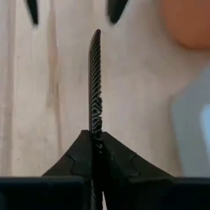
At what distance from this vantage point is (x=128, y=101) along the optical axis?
8.41 inches

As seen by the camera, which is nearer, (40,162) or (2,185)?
(2,185)

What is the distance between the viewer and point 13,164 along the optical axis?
0.185 meters

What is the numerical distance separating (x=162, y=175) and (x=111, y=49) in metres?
0.193

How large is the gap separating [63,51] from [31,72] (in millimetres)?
48

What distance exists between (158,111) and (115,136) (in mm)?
55

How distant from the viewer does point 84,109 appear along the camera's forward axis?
0.207 meters

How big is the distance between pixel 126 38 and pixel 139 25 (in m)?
0.024

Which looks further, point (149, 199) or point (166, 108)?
point (166, 108)

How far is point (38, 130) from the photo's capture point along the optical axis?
19.7 cm

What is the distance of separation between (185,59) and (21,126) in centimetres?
20.4

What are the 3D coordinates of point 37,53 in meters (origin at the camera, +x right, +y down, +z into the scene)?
(-0.086, -0.066, 0.223)

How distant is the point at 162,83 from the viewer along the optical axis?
222 mm

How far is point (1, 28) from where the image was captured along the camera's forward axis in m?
0.230

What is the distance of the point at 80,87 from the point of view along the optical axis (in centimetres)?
21.4

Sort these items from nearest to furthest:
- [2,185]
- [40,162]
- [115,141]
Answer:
1. [2,185]
2. [115,141]
3. [40,162]

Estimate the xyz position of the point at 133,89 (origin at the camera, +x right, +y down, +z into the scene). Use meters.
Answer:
(0.030, -0.017, 0.218)

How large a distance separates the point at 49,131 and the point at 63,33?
0.416 ft

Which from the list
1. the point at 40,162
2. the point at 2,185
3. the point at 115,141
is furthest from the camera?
the point at 40,162

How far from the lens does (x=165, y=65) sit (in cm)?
22.9

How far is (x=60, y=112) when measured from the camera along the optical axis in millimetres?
204

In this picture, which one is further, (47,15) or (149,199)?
(47,15)

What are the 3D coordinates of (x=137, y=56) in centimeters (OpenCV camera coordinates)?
(3.8, -5.8, 23.0)
